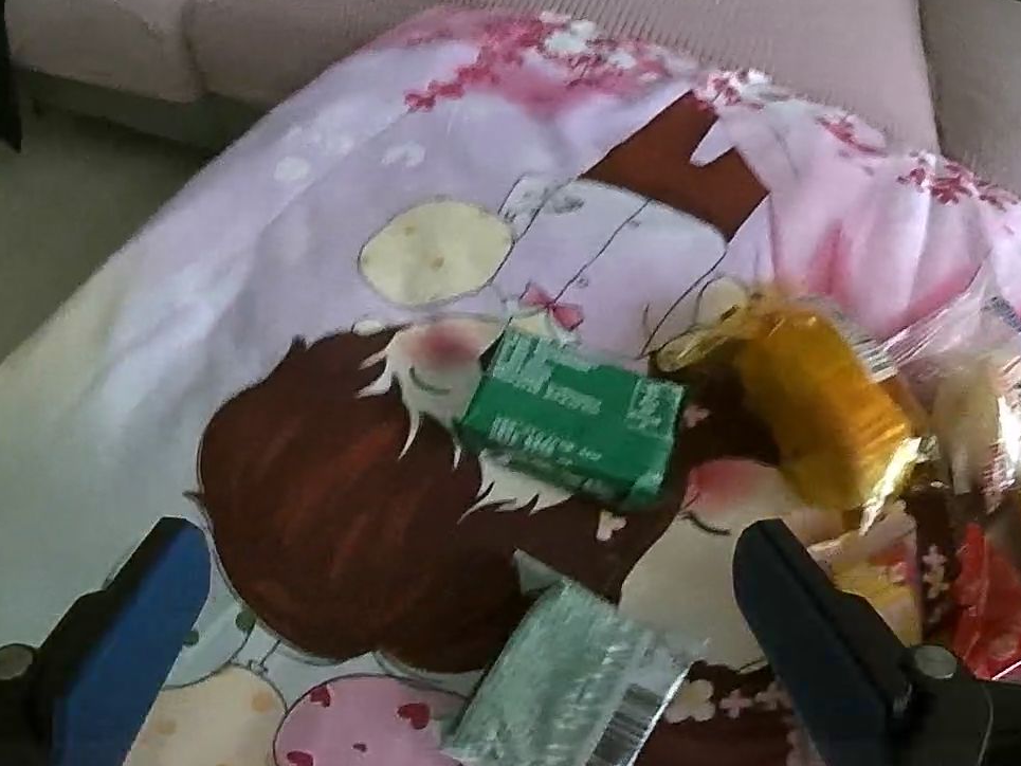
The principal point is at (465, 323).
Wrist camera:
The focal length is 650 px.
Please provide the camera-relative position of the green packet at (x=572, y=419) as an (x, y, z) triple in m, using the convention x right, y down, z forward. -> (0.035, 0.025, 0.215)
